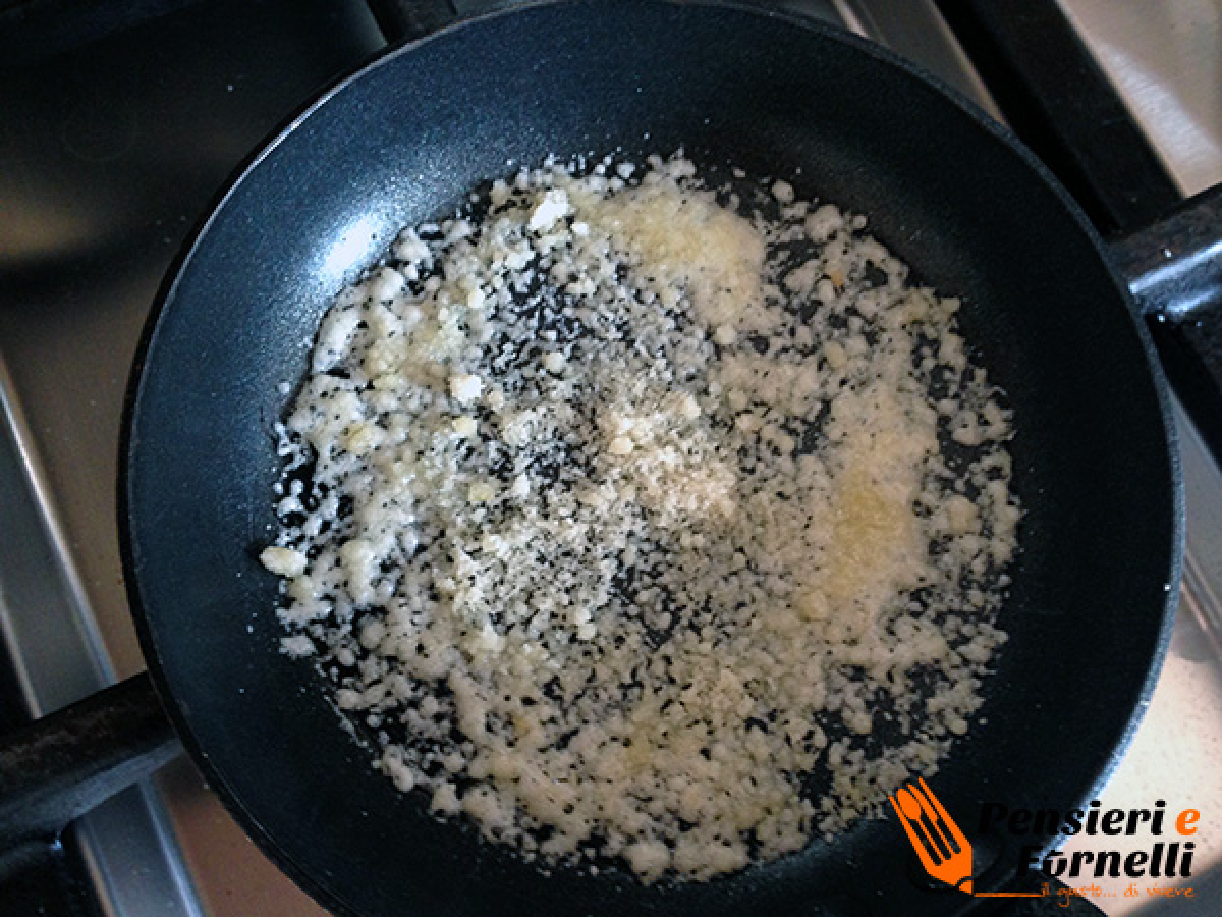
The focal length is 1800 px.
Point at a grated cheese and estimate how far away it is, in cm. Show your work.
Pixel: (648, 518)
Edge pixels: (294, 414), (1003, 634)
Apparent size = √((1003 - 294)² + (634 - 414)²) = 742 px
True size ≈ 14.0 cm
Depth = focal length × true size / apparent size = 1800 × 14.0 / 742 = 34.0 cm
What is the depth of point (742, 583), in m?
0.337
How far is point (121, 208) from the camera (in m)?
0.359
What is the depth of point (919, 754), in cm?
33.4
